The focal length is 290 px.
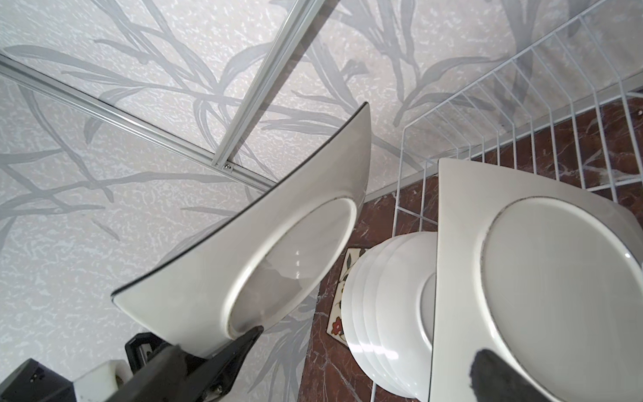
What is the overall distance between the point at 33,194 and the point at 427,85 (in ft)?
2.760

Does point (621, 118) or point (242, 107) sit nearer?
point (621, 118)

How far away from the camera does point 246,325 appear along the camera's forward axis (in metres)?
0.258

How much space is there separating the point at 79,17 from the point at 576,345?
2.627 ft

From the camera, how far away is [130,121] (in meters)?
0.749

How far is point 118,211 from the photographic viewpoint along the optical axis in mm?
715

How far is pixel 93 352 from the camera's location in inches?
25.04

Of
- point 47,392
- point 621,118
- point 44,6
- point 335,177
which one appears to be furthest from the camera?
point 44,6

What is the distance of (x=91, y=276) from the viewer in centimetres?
66.2

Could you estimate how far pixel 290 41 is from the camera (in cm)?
41.6

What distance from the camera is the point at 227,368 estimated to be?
0.275 meters

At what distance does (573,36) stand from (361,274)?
394 mm

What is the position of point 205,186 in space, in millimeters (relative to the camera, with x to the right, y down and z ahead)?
(-330, -40, 831)

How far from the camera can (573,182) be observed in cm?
38.3

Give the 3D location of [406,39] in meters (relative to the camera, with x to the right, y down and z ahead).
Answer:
(0.123, -0.221, 0.419)

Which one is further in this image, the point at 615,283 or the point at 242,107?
the point at 242,107

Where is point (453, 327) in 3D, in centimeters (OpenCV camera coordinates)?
(10.2, 9.1, 22.6)

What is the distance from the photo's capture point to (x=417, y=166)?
2.205ft

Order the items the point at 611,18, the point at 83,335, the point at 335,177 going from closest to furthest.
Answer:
1. the point at 335,177
2. the point at 611,18
3. the point at 83,335

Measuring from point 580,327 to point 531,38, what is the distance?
33.7 cm

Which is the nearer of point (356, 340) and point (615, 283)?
point (615, 283)

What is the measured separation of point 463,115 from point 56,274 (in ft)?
2.892

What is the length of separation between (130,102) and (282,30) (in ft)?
1.671
